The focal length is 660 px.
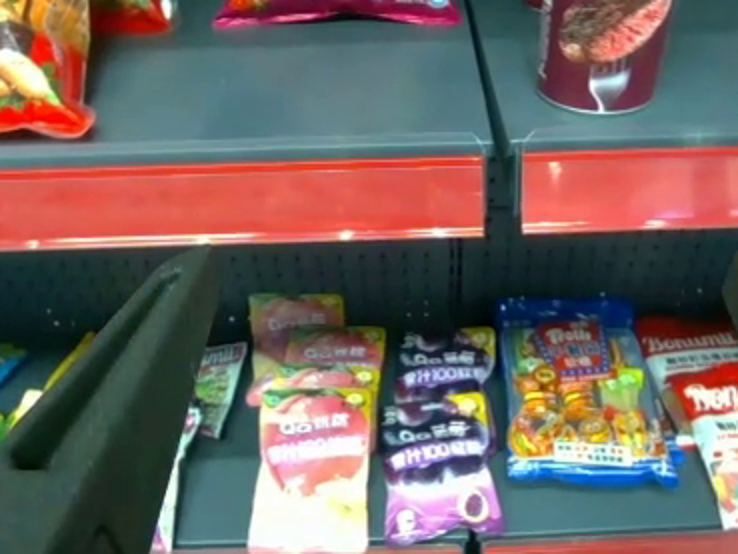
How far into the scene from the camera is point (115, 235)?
1.140 ft

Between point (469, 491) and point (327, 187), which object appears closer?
point (327, 187)

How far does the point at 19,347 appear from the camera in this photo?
0.85 metres

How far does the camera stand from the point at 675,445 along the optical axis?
0.64 meters

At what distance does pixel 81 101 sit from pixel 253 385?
1.375 feet

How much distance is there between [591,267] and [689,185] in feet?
1.53

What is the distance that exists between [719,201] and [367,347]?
0.49 m

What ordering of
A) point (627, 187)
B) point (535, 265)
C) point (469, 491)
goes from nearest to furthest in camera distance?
1. point (627, 187)
2. point (469, 491)
3. point (535, 265)

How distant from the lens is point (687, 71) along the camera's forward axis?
0.38 m

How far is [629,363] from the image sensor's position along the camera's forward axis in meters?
0.69

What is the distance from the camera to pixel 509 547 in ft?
1.95

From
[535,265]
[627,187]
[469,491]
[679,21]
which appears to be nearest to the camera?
[627,187]

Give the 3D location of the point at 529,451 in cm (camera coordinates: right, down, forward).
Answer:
(15.8, 17.0, 62.3)

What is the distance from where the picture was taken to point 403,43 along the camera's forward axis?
1.442 ft

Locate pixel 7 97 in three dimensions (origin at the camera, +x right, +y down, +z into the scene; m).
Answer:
(-0.184, -0.092, 0.358)

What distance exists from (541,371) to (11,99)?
0.53 m

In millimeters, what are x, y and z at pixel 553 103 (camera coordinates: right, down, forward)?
(102, -95, 356)

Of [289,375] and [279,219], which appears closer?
[279,219]

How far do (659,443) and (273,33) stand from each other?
0.51 meters

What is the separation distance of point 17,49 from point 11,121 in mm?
37

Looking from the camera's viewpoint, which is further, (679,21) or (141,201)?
(679,21)

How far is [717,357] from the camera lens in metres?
0.69

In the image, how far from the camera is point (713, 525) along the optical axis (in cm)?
58.7
